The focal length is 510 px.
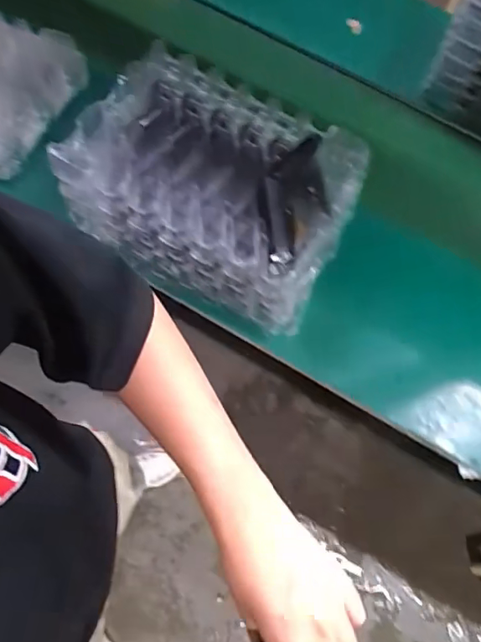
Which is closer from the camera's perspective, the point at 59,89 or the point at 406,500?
the point at 59,89

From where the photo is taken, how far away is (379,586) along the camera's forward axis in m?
1.29

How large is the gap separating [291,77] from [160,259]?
2.078ft

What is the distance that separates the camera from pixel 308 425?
147.4cm

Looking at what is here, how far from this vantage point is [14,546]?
1.167ft

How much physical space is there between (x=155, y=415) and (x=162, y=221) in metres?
0.37

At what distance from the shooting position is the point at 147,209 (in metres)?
0.70

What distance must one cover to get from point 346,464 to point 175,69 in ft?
3.75

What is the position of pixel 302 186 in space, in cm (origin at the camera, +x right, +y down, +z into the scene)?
(8.7, -18.7, 70.5)

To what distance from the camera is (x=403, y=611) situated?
1280 mm

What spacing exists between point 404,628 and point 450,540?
27.4 centimetres

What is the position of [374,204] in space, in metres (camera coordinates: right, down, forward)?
(0.291, -0.253, 1.088)

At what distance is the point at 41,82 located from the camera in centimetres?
87.7

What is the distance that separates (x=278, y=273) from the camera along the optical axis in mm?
695

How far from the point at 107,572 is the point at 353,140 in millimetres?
657

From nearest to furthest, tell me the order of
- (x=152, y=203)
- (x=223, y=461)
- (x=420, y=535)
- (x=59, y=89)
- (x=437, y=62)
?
(x=223, y=461)
(x=152, y=203)
(x=59, y=89)
(x=437, y=62)
(x=420, y=535)

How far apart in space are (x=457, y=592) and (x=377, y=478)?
0.38 metres

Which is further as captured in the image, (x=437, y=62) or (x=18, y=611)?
(x=437, y=62)

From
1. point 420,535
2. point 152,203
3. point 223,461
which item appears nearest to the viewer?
point 223,461

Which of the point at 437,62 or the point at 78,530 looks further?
the point at 437,62

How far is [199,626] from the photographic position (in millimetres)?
1200

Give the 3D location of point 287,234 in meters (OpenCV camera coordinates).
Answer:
(0.065, -0.119, 0.694)

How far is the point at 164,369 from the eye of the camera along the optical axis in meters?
0.40
